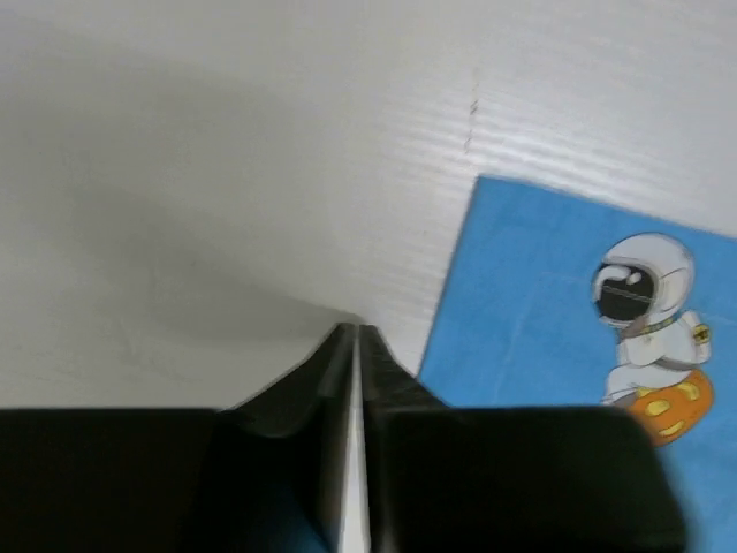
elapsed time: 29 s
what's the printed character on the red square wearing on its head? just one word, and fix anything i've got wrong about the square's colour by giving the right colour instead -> blue
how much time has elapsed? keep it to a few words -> 29 seconds
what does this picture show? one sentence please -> a dark gripper is over a pale surface, with a blue cloth-like square printed with a cartoon astronaut on the right.
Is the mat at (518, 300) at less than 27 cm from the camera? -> Yes
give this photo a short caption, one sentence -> a robot gripper hovers beside a blue astronaut-print square.
